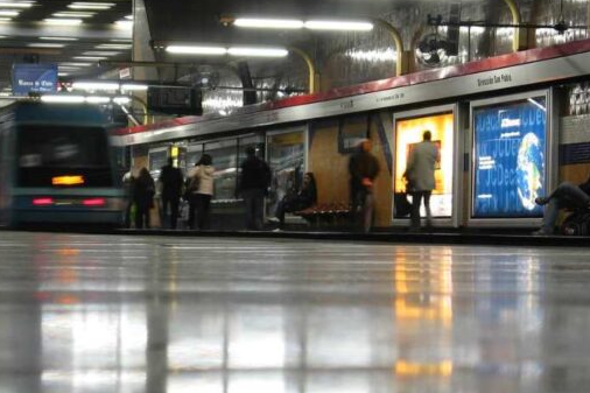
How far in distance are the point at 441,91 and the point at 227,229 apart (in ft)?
36.3

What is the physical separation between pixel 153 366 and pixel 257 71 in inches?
1264

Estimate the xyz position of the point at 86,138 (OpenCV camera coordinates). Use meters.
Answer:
(-3.91, -1.10, 22.94)

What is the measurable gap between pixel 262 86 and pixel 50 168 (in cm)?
1106

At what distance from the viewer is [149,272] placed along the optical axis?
3.76m

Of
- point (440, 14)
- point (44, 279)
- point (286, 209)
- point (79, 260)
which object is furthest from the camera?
point (286, 209)

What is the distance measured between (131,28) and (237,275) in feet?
141

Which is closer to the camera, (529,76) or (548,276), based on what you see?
(548,276)

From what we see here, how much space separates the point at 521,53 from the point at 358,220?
17.2 ft

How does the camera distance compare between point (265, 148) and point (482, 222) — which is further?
point (265, 148)

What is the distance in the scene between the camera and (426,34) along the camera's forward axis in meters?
23.6

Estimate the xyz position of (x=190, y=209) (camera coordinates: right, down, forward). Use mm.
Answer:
(-2341, 288, 27457)

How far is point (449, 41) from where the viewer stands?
2275 centimetres

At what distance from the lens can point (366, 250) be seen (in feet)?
28.5

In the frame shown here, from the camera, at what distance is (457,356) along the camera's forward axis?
4.52ft

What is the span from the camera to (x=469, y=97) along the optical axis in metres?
21.7

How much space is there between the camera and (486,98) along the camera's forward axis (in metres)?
21.3

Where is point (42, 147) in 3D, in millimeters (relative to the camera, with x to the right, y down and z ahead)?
(-4665, -904, 22511)

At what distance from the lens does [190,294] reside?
2511 millimetres

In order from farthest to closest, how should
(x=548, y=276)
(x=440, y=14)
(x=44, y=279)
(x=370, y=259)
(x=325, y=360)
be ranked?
(x=440, y=14), (x=370, y=259), (x=548, y=276), (x=44, y=279), (x=325, y=360)

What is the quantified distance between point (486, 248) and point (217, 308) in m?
8.68

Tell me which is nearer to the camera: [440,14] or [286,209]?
[440,14]

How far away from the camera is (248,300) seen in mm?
2329
